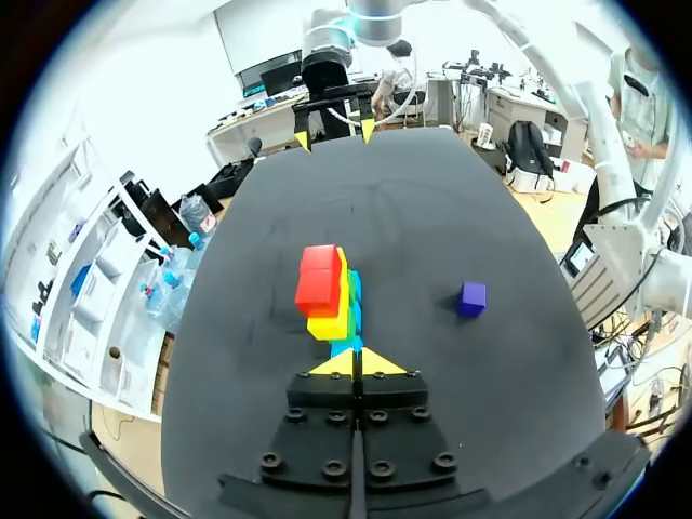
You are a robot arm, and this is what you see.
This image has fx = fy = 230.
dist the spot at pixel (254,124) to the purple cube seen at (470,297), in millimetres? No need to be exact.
3464
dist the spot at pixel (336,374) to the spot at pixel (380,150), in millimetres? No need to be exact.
601
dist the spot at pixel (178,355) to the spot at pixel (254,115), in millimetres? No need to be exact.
2525
